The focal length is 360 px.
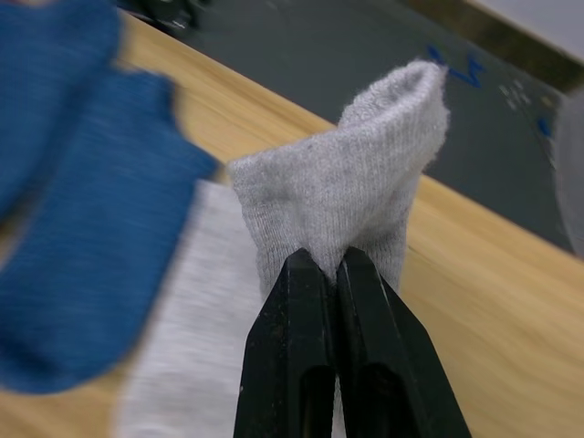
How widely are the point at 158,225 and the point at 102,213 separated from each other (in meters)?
0.028

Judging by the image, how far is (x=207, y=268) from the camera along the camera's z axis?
17.9cm

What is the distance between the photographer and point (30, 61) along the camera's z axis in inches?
7.64

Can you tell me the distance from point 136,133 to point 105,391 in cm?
13.0

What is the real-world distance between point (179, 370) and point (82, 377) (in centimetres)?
4.8

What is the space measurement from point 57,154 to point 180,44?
0.311ft

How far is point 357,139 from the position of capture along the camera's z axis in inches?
2.93

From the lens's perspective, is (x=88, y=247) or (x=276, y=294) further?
(x=88, y=247)

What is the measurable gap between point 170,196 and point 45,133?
7.7 centimetres

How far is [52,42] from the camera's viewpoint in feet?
0.651

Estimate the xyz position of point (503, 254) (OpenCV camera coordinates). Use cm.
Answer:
(12.3, 2.4, 20.9)

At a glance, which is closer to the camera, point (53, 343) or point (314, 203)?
point (314, 203)

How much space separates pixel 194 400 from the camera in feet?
0.539

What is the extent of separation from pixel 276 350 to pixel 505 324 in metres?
0.189

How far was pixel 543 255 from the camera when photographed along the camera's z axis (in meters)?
0.213

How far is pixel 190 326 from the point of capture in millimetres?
170

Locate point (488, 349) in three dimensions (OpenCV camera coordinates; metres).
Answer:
(0.108, 0.075, 0.197)

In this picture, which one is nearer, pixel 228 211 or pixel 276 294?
pixel 276 294

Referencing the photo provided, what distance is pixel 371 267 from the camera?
0.077 meters

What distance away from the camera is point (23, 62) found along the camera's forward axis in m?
0.193

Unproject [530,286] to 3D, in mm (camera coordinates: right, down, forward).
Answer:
(138, 42, 208)
